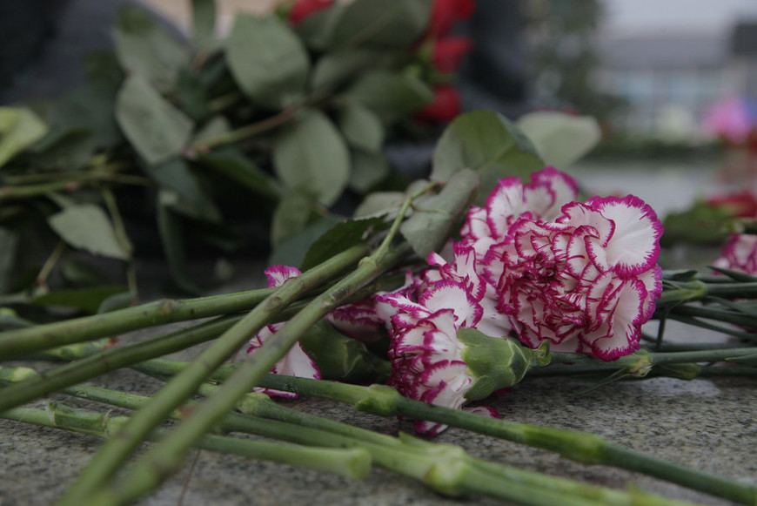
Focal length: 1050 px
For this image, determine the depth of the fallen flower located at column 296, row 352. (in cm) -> It's 40.2 cm away.
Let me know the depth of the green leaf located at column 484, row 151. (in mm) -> Roughly 486 mm.
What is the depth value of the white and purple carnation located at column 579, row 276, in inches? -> Somewhere near 15.2 in.
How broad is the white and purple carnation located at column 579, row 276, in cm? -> Approximately 6.2 cm.
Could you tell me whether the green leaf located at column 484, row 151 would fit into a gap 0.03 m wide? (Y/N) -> N
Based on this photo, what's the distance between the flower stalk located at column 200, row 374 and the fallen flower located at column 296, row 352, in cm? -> It's about 8.6 cm.
